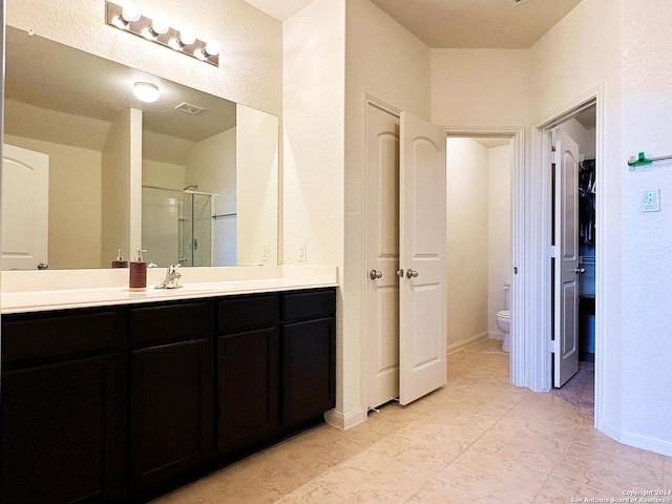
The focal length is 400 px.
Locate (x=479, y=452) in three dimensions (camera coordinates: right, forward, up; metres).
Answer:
(0.76, 2.13, -1.06)

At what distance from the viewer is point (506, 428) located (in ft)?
7.93

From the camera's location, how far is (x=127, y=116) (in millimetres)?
2148

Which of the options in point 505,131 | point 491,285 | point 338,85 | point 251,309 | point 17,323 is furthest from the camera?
point 491,285

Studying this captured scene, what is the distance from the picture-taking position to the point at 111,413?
5.07 feet

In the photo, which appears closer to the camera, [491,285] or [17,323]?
[17,323]

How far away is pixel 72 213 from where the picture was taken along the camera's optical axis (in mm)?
1933

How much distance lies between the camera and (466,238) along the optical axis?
465 centimetres

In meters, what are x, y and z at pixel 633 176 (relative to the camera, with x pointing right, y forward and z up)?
(1.65, 2.23, 0.42)

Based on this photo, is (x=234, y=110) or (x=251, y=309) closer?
(x=251, y=309)

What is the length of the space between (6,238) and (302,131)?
1708 mm

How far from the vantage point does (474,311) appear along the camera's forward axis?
471 cm

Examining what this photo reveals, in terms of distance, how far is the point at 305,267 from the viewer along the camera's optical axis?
2.65 meters

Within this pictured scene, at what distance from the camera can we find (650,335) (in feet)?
7.12

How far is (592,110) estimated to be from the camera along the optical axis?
3842 millimetres

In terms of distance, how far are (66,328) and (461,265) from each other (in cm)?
391

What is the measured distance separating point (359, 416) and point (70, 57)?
98.4 inches

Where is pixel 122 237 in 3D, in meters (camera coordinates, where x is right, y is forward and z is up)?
(-1.11, 2.08, 0.07)

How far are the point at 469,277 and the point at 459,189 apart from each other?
1.03 meters

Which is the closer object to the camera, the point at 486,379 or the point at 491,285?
the point at 486,379

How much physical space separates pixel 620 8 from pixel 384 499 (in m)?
2.90

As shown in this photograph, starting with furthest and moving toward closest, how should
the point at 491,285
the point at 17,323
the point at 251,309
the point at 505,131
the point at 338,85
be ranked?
the point at 491,285, the point at 505,131, the point at 338,85, the point at 251,309, the point at 17,323

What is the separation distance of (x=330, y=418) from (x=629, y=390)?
1.71m
